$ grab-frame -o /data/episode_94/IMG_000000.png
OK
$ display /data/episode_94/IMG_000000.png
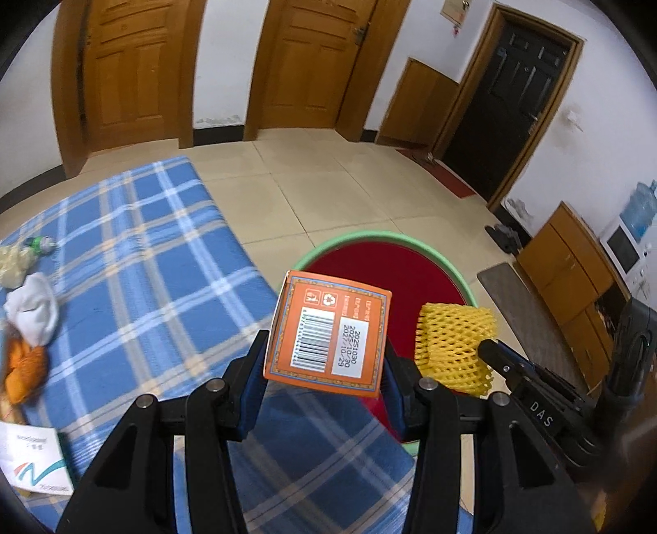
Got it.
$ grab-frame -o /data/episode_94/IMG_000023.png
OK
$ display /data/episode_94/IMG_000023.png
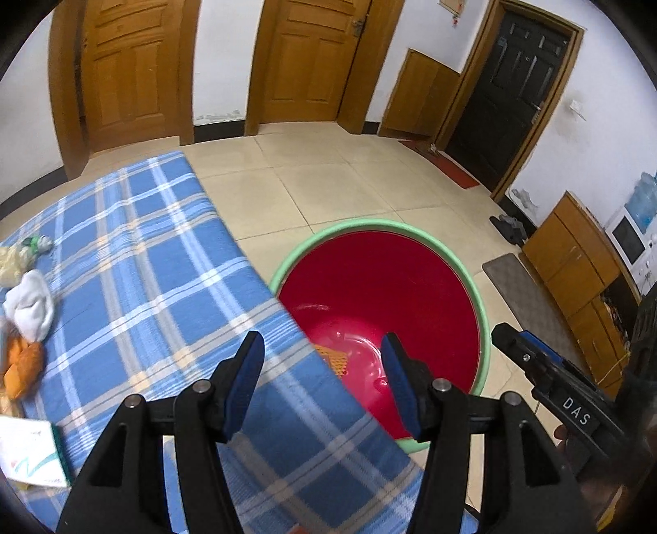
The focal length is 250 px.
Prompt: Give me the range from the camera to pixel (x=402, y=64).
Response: Around 142.5 centimetres.

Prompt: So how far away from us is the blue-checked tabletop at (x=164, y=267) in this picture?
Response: Around 17.5 centimetres.

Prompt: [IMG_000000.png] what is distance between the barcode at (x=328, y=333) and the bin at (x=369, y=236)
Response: Around 21.5 centimetres.

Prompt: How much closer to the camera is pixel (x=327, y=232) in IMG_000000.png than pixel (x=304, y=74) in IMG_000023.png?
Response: 38.4 centimetres.

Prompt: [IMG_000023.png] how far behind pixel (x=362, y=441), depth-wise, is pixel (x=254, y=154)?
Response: Around 122.1 centimetres.

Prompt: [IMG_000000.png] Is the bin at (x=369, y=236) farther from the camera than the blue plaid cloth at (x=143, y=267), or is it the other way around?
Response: The bin.

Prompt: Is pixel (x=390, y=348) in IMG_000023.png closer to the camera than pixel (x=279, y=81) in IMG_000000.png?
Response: Yes.

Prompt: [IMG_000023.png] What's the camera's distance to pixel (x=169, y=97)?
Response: Around 112.6 centimetres.

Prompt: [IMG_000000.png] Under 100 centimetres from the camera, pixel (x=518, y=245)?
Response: No.

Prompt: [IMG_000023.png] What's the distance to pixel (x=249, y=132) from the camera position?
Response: Around 148.4 centimetres.

